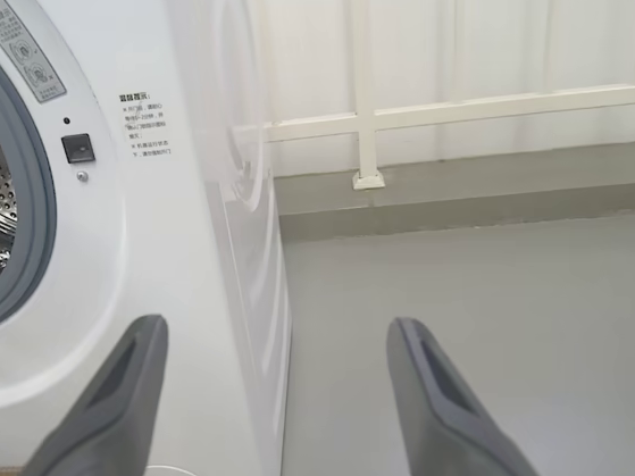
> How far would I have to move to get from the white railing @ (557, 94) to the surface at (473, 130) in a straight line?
The distance from the white railing @ (557, 94) to the surface at (473, 130) is 0.208 meters.
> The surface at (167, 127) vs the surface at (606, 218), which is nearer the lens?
Comparing the surface at (167, 127) with the surface at (606, 218), the nearer to the camera is the surface at (167, 127).
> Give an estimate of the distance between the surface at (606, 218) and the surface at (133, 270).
distance from the surface at (606, 218) to the surface at (133, 270) is roughly 1.095 meters
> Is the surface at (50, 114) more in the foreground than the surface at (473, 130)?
yes
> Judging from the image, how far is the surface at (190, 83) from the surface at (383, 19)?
The surface at (383, 19) lies at a distance from the surface at (190, 83) of about 0.906 meters.
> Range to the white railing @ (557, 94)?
The white railing @ (557, 94) is at a depth of 1.222 meters.
